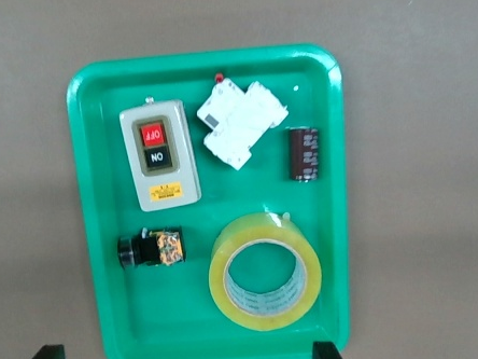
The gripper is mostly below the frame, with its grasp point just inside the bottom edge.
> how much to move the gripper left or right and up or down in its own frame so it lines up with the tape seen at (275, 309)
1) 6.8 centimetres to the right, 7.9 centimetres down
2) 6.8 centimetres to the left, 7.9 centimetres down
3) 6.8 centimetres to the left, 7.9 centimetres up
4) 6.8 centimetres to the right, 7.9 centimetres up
1
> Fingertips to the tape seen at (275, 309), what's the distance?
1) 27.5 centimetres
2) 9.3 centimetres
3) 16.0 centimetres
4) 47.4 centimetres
1
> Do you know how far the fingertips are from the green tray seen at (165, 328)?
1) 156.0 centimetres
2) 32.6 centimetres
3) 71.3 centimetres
2
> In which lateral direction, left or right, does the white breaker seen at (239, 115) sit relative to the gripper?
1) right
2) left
1
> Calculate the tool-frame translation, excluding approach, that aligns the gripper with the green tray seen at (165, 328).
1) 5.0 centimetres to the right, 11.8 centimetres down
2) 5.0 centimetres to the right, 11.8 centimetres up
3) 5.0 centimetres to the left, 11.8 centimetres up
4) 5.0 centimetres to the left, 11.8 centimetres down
4
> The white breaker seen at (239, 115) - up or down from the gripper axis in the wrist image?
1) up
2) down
1
